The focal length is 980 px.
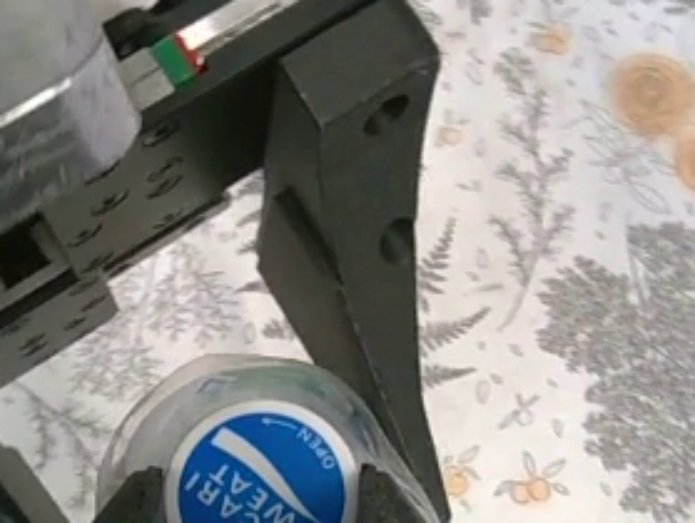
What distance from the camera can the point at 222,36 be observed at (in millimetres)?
140

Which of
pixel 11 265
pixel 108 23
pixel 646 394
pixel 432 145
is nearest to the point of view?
pixel 108 23

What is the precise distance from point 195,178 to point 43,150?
0.082 m

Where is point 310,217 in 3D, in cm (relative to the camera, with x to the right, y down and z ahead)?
(-0.6, -0.7, 16.7)

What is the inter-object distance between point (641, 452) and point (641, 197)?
11.4 cm

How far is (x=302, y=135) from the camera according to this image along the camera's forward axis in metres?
0.147

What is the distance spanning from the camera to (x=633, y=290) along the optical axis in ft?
1.454

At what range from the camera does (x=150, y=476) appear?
0.437 feet

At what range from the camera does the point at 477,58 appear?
47.1 cm

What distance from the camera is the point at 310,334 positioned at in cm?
20.6

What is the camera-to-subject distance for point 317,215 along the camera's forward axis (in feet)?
0.534

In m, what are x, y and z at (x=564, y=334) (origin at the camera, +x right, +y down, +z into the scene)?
(0.095, 0.033, 0.438)

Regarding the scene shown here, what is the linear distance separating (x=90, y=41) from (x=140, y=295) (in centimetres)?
36.7

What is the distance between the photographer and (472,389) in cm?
43.1

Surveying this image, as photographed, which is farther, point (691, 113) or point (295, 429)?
point (691, 113)

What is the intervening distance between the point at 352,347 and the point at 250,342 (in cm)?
25.3

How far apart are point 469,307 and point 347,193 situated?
289 millimetres

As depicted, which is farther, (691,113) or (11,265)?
(691,113)

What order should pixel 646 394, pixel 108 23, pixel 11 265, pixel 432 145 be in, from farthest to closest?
1. pixel 432 145
2. pixel 646 394
3. pixel 11 265
4. pixel 108 23

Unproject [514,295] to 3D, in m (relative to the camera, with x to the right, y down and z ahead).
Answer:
(0.073, 0.016, 0.442)

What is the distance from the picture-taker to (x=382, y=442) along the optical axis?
19.3 cm

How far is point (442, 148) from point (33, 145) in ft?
1.265
